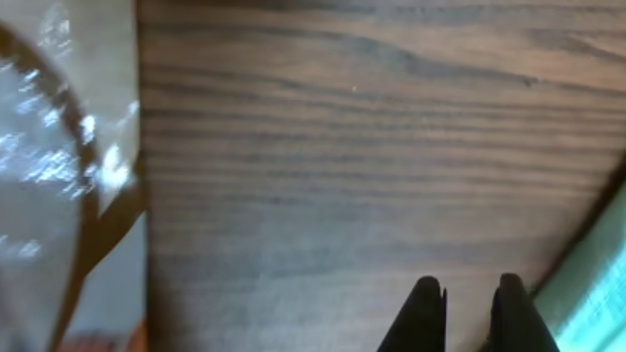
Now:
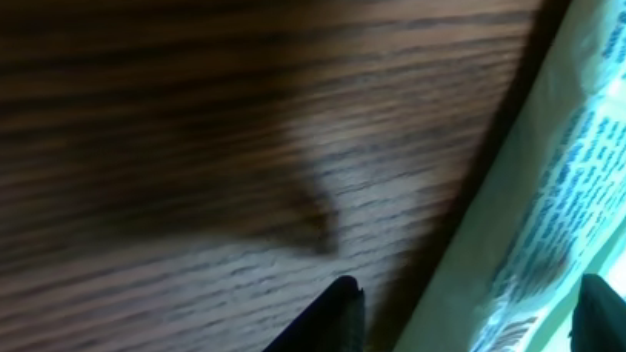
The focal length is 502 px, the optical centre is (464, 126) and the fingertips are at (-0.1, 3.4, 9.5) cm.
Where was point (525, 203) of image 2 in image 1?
[581, 287]
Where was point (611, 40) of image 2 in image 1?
out of view
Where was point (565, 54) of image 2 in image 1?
[618, 211]
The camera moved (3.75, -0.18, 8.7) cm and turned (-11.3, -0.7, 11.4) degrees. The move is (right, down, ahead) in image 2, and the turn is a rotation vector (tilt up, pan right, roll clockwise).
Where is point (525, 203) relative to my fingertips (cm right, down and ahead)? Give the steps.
Match in image 1: (581, 287)
Lens distortion: small
Without the rotation = (581, 287) rotated by (11.3, 0.7, -11.4) degrees = (602, 158)
Parallax in x = 602 − 525 = 77 px
Pixels from centre = 602 − 464 = 138 px
Depth = (focal length × move right − pixels from centre × move ahead) / parallax = (502 × 3.75 − 138 × 8.7) / 77 = (1882.5 − 1200.6) / 77 = 681.9 / 77 = 8.9 cm
Right of the camera = (x − centre x) × depth / focal length = (525 − 464) × 8.9 / 502 = 1.1 cm
Down from the camera = (y − centre y) × depth / focal length = (203 − 126) × 8.9 / 502 = 1.4 cm
From the fingertips = (right, down, depth) − fingertips = (1.1, 1.4, 8.9) − (-0.1, 3.4, 9.5) = (1.2, -2.0, -0.6) cm
Is that point where the fingertips would close? no
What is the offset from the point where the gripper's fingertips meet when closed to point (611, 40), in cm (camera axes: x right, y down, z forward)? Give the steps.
Match in image 1: out of view, so can't triangulate
Depth ≈ 8.2 cm
Right of the camera = (x − centre x) × depth / focal length = (611 − 464) × 8.2 / 502 = 2.4 cm
Down from the camera = (y − centre y) × depth / focal length = (40 − 126) × 8.2 / 502 = -1.4 cm
From the fingertips = (right, down, depth) − fingertips = (2.4, -1.4, 8.2) − (-0.1, 3.4, 9.5) = (2.5, -4.8, -1.3) cm
Is that point where the fingertips would close? no
